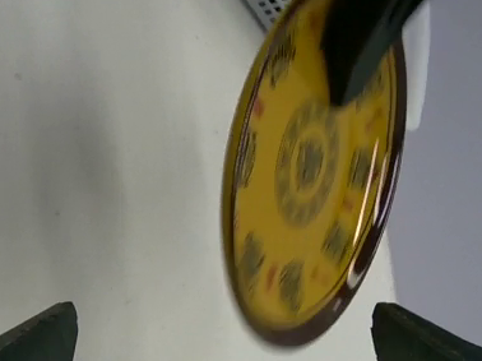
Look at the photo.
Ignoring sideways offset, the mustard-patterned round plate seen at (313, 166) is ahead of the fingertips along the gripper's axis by 0.090 m.
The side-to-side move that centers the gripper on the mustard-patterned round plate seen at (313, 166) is 0.040 m to the right.
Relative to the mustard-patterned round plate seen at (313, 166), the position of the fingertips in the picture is lower.
